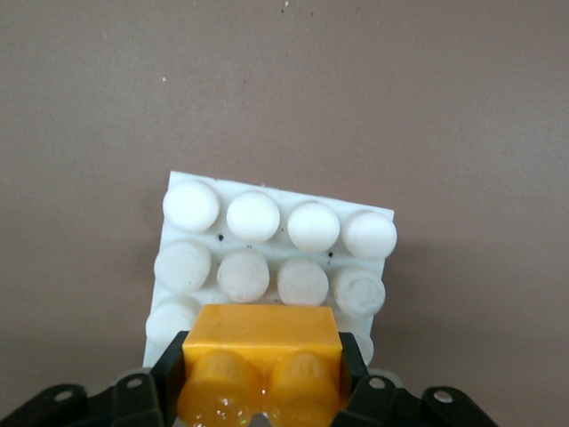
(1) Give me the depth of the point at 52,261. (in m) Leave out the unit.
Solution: 0.190
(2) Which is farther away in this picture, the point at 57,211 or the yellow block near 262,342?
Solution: point at 57,211
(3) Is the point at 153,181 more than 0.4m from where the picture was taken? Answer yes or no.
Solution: No.
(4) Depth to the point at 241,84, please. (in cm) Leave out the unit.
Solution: 18.9
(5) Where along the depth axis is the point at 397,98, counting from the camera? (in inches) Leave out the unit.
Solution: 7.7
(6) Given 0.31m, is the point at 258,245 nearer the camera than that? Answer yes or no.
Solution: Yes.
